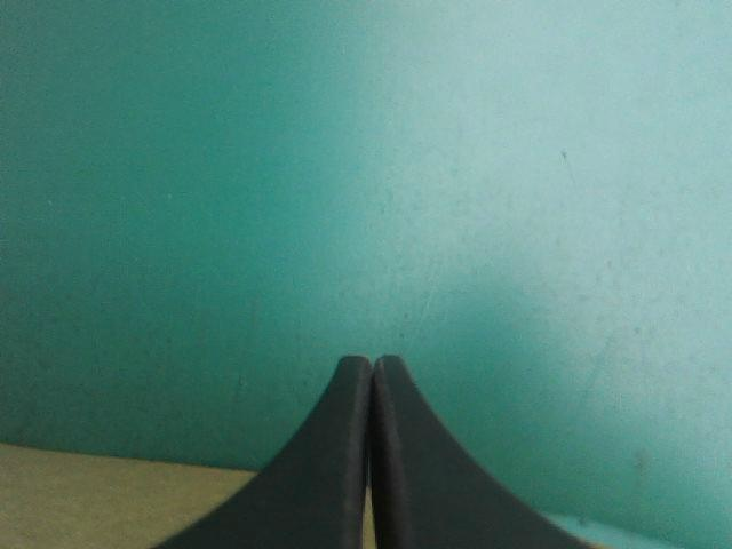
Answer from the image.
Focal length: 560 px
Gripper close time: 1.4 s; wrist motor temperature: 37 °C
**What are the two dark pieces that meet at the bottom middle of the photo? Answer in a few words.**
the gripper's fingers

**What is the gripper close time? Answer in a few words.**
1.4 s

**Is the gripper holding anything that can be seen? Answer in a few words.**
nothing visible

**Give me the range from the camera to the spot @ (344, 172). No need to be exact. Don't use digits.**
Thirty centimetres.

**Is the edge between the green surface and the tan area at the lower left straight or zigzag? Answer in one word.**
straight

